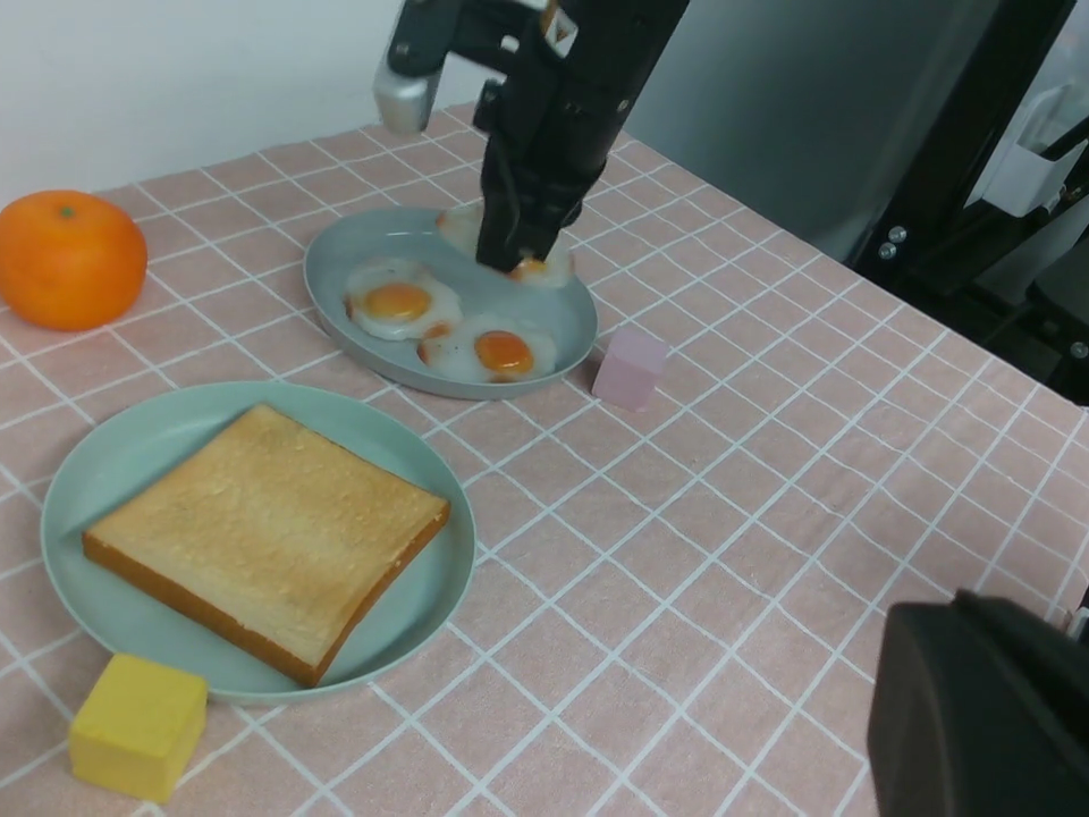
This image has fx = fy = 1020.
Relative to the toast near (267, 540), the plate near (141, 444) is, in the camera's directions, 0.08 metres to the left, 0.04 metres up and 0.05 metres forward.
The direction the yellow block near (135, 730) must move sideways to be horizontally centred in the image is right.
